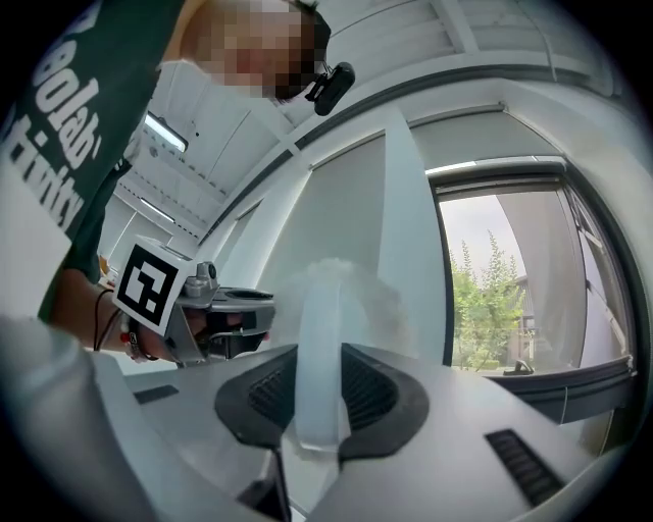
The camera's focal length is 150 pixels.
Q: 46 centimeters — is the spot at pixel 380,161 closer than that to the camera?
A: No.
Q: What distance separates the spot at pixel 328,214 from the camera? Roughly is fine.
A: Roughly 77 centimeters from the viewpoint.
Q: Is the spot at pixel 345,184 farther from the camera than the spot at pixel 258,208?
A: No.
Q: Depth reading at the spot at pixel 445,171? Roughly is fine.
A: It's about 49 centimeters away.
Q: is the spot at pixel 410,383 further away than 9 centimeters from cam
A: No.
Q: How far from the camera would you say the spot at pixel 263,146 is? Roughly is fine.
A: The spot at pixel 263,146 sits about 146 centimeters away.
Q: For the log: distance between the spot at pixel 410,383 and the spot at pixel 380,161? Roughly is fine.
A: Somewhere around 99 centimeters.
